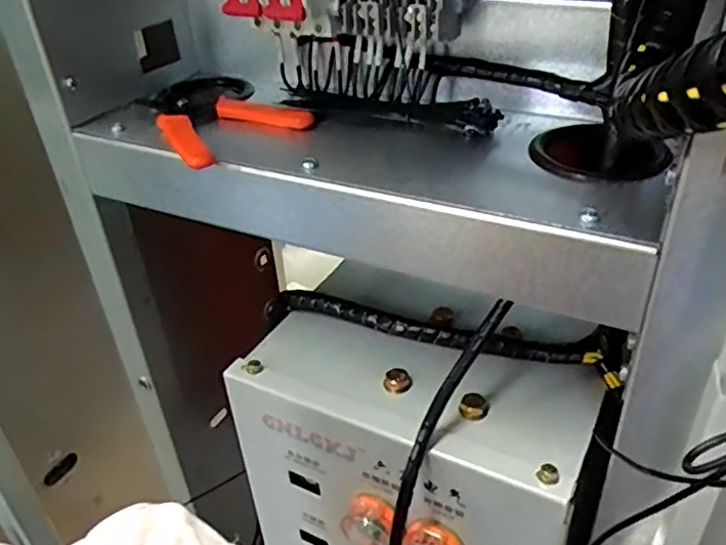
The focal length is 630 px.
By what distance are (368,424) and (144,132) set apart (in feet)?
0.891

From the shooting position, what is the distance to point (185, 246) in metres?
0.647

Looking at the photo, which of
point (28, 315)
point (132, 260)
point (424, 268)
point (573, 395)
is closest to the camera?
point (424, 268)

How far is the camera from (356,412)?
45.6 centimetres

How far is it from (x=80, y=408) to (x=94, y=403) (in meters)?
0.048

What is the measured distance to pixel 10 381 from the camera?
4.973 ft

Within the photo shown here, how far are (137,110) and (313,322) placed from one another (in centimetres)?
22.3

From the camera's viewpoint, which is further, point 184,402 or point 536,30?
point 184,402

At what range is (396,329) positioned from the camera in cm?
51.5

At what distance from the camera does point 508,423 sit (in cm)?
43.6

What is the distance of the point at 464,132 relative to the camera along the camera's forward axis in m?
0.427

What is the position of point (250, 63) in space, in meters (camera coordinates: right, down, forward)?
(-0.102, -0.190, 0.567)

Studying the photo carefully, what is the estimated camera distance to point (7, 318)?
1349mm

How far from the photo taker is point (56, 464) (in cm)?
118.8

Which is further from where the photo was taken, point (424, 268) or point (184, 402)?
point (184, 402)

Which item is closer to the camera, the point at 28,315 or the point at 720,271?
the point at 720,271

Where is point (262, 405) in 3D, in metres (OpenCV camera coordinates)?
(-0.077, 0.102, 0.482)

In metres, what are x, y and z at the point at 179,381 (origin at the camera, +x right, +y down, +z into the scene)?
(-0.240, 0.143, 0.821)

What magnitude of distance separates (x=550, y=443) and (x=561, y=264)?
0.145 meters

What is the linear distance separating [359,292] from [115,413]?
120.5 cm

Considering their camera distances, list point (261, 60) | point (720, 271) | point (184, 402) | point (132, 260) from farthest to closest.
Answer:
point (184, 402) → point (132, 260) → point (261, 60) → point (720, 271)

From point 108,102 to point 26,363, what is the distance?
1195 millimetres

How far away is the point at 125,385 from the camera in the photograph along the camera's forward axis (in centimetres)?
151.1
